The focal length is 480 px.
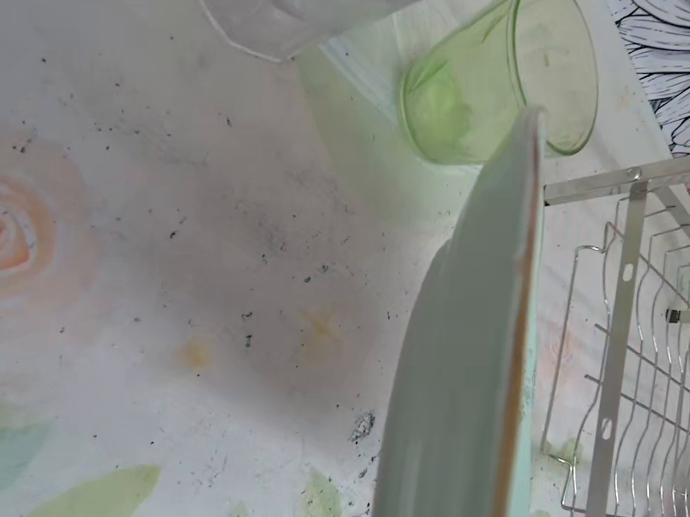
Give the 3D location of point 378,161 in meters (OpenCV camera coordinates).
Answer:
(0.021, -0.053, 0.280)

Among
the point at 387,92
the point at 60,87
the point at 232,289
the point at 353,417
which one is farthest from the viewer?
the point at 387,92

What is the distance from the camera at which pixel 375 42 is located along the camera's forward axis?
0.284 metres

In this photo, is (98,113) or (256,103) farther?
(256,103)

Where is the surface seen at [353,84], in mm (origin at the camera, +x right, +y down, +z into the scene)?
(7, -91, 272)

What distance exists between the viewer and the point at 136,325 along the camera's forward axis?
202mm

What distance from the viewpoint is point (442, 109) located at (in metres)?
0.256

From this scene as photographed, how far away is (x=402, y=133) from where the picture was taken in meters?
0.292

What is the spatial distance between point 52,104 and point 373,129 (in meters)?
0.152

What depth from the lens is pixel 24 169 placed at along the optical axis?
0.186m

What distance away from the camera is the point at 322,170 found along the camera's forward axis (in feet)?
0.840

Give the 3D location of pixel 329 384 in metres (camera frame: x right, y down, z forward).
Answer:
(-0.007, 0.062, 0.253)

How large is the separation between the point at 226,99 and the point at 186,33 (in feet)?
0.094

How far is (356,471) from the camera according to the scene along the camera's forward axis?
260 mm

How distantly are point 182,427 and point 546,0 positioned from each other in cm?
26.3

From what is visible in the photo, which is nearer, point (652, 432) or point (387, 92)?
point (387, 92)

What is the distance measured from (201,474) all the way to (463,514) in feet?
0.589

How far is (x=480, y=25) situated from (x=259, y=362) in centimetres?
18.5

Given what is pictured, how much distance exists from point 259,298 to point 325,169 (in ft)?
0.241

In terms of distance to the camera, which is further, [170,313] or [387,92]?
[387,92]

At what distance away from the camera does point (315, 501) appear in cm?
24.5

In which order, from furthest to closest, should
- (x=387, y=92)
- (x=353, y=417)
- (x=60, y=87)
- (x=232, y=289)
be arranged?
(x=387, y=92)
(x=353, y=417)
(x=232, y=289)
(x=60, y=87)

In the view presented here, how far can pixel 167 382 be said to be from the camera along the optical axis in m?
0.208
